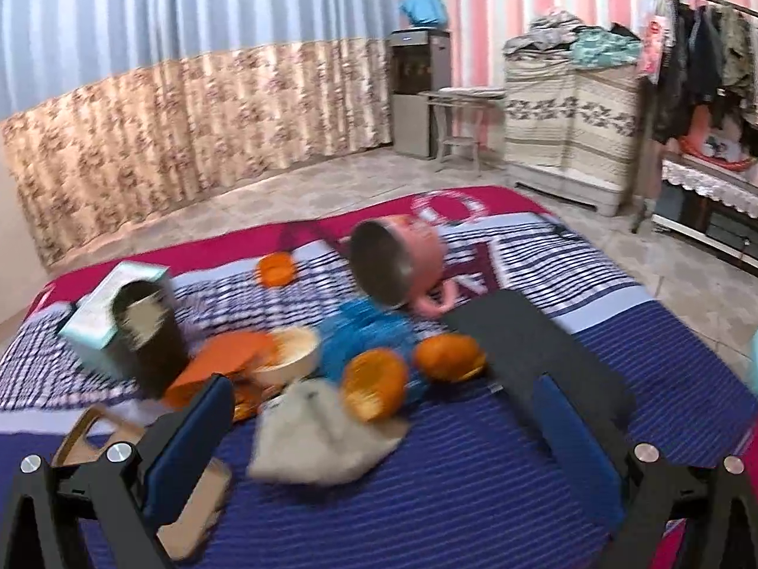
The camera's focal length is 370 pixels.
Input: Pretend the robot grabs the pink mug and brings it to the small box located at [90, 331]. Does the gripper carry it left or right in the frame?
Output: left
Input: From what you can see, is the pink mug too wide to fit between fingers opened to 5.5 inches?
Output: no
